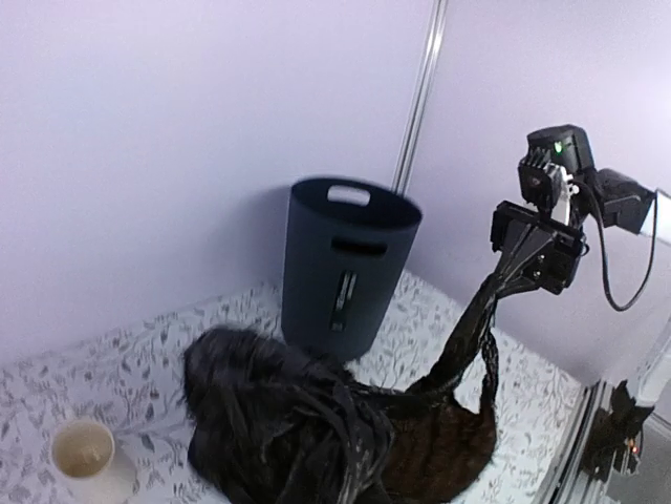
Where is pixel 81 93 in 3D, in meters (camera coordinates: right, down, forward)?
(-0.344, -0.209, 0.375)

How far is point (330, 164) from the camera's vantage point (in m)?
0.788

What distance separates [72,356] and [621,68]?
3.948 feet

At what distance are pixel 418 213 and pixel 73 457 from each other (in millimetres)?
632

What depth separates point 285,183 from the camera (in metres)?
0.723

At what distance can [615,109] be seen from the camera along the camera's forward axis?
548mm

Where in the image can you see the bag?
[315, 420]

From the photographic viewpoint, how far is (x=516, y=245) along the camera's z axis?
301 mm

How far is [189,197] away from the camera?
1.916 feet

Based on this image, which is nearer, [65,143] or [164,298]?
[65,143]

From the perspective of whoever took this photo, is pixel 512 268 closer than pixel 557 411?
Yes

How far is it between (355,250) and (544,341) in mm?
621

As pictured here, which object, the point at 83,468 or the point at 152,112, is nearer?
the point at 83,468

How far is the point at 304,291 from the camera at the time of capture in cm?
56.8

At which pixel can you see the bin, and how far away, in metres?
(347,263), 0.512 metres

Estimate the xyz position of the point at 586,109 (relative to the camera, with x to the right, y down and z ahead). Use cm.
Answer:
(54.7, -29.5, 59.6)

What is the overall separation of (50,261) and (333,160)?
23.90 inches

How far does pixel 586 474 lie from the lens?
44.2 cm

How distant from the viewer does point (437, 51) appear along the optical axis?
812 millimetres
